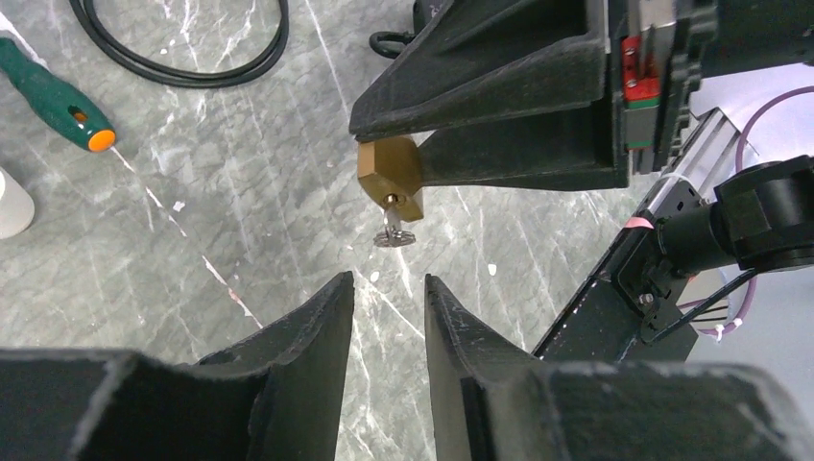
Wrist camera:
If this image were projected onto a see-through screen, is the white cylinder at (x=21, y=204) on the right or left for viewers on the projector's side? left
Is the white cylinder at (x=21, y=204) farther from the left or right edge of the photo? right
